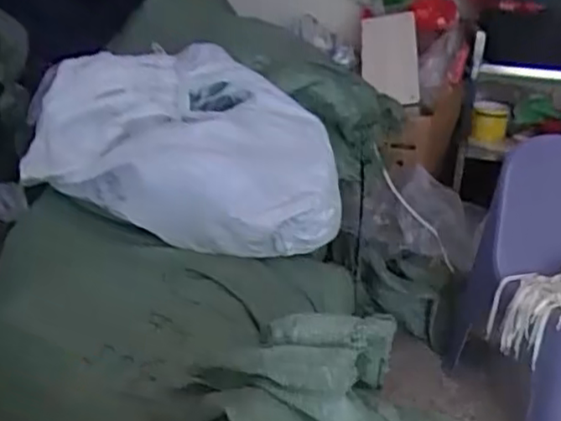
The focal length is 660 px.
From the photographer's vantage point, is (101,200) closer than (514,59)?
Yes

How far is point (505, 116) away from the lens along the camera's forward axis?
1.931 meters

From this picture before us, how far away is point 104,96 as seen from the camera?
1315 millimetres

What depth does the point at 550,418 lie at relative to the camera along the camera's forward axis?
1.287m

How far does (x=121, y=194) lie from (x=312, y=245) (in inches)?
14.49

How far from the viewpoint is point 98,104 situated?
4.264 ft

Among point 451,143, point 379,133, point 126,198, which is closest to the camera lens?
point 126,198

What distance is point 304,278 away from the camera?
118.7 cm

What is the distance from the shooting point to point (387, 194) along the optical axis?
172.5 cm

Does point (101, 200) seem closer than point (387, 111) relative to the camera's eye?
Yes

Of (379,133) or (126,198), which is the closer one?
(126,198)

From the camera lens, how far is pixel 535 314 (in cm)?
120.5

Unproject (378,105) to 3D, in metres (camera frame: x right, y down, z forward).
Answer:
(0.255, -0.274, 1.703)

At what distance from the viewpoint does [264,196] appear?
4.046ft

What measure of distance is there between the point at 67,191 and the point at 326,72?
660 mm

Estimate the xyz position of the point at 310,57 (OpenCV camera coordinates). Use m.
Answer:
(0.074, -0.373, 1.603)

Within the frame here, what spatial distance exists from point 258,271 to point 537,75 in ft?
3.490

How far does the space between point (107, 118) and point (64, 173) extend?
0.446ft

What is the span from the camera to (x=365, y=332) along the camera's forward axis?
667 mm

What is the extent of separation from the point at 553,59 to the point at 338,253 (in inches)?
31.58

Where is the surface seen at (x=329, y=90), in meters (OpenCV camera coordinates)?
(0.118, -0.286, 1.562)

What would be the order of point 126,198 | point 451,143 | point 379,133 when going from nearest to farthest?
1. point 126,198
2. point 379,133
3. point 451,143

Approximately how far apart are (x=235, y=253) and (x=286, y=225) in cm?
10.9
